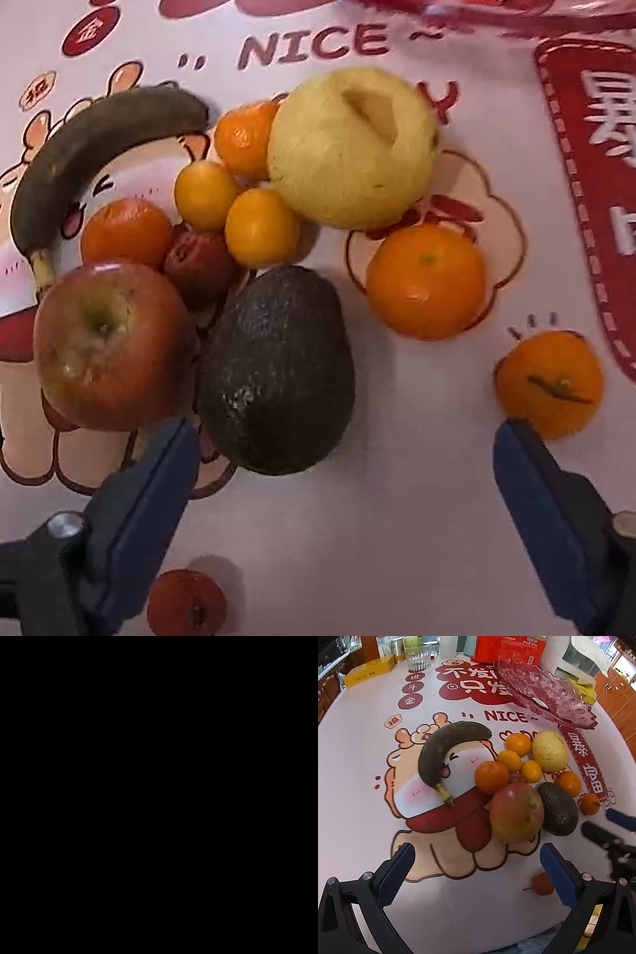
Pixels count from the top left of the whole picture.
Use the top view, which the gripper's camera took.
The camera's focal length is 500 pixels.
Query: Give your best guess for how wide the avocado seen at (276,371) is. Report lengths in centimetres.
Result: 5.4
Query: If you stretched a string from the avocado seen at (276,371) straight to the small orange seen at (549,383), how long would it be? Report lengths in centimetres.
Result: 9.0
